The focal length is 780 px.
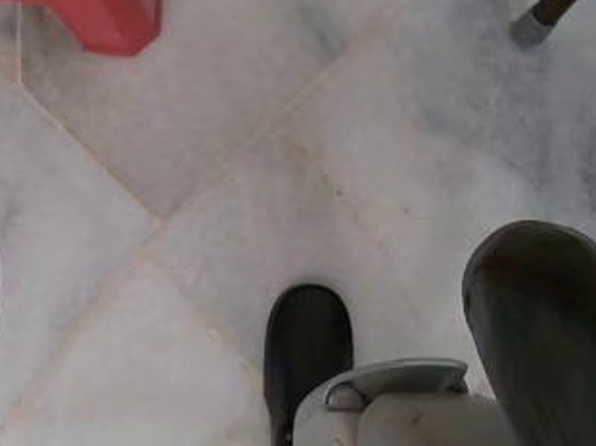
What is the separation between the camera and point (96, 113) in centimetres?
62.8

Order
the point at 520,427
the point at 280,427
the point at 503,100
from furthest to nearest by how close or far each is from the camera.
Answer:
the point at 503,100 → the point at 280,427 → the point at 520,427

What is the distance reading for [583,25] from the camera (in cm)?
67.1

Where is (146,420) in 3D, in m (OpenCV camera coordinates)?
(-0.125, 0.162, 0.620)

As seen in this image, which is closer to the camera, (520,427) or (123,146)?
(520,427)

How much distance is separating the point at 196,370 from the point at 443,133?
28.0 cm

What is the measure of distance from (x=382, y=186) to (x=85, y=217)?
0.805 ft

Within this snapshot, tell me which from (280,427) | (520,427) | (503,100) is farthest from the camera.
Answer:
(503,100)

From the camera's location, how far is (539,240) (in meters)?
0.102

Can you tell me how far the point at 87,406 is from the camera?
616 millimetres

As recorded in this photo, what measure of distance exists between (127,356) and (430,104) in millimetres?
323

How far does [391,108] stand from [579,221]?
177 millimetres

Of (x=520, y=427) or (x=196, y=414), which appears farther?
(x=196, y=414)

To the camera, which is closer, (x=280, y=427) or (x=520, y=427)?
(x=520, y=427)

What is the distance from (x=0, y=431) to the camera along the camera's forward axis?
0.609 m

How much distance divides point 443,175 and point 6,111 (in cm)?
36.5

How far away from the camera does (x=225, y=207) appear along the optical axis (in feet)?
2.084

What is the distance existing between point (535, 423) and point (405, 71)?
1.921 ft

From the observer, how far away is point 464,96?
660mm

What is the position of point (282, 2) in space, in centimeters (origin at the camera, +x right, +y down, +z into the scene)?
(-1.5, -18.3, 64.8)

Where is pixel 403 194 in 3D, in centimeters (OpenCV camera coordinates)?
(8.2, -2.3, 65.1)

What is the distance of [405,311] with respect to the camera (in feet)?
2.121

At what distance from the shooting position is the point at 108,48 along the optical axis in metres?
0.610
